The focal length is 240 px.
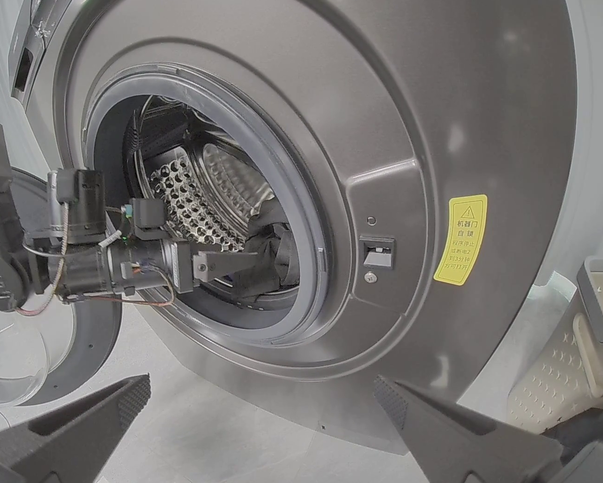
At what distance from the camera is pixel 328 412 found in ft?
1.019

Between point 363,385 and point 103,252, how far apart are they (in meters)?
0.294

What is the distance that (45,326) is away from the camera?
0.213m

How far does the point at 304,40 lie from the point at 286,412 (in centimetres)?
50.3

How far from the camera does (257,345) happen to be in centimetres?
28.6

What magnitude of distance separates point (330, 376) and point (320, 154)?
235 millimetres

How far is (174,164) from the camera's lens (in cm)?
46.8

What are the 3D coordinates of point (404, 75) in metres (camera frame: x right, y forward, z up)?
(0.046, 0.089, 0.070)

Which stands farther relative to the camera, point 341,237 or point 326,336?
point 326,336

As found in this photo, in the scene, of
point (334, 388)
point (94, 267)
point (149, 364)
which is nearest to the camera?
point (94, 267)

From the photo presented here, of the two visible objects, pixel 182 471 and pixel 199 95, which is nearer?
pixel 199 95

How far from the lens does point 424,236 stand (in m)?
0.131

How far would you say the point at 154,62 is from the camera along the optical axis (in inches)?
4.93

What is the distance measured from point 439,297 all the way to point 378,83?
0.408 ft

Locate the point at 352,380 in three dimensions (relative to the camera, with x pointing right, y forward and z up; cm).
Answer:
(6.0, 23.6, -14.7)

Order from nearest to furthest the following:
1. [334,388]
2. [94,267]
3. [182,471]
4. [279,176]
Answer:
[279,176], [94,267], [334,388], [182,471]

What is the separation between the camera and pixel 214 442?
383 millimetres

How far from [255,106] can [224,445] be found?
0.572 m

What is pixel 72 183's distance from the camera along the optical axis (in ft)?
0.449

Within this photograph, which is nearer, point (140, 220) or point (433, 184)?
point (433, 184)

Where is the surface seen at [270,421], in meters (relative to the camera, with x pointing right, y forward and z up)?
(-0.050, 0.415, -0.370)

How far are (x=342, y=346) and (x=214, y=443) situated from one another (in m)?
0.418

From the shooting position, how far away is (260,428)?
406mm
